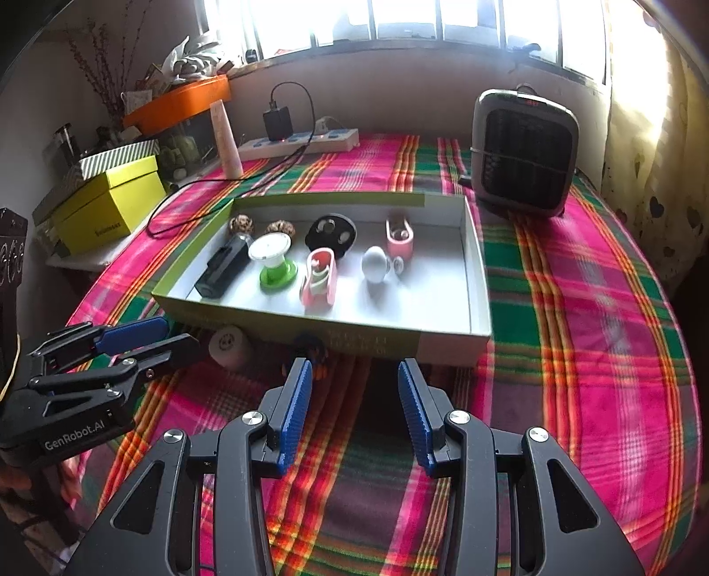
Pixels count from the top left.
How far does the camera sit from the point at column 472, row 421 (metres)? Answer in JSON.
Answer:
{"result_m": 0.075}
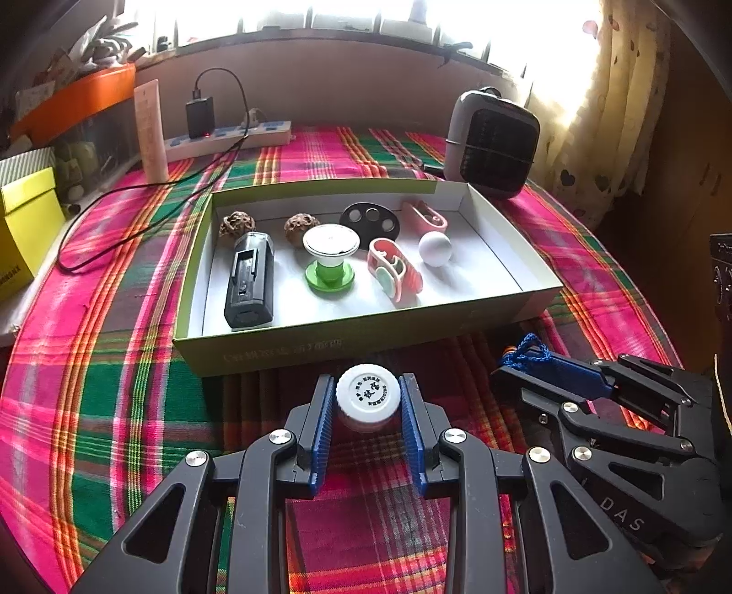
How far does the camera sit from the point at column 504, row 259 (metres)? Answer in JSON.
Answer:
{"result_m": 0.223}
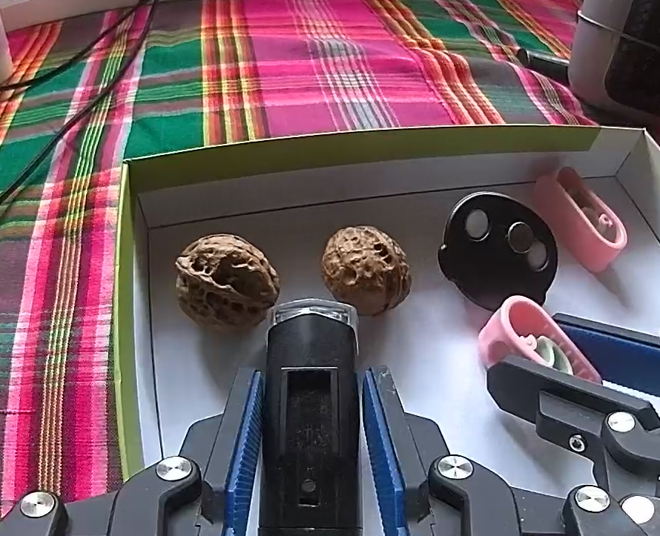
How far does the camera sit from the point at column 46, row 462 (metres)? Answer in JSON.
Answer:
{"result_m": 0.112}
